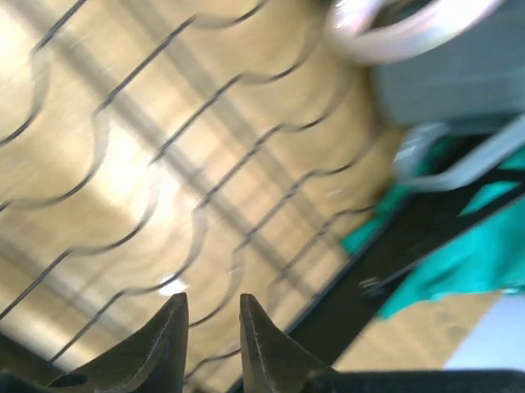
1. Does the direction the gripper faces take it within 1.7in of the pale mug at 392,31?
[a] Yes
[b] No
[b] No
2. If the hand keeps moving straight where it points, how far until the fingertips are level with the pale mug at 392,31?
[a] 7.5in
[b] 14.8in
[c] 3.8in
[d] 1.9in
[c] 3.8in
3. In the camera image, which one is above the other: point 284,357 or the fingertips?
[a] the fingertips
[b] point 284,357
[a] the fingertips
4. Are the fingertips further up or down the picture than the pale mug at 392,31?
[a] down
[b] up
[a] down
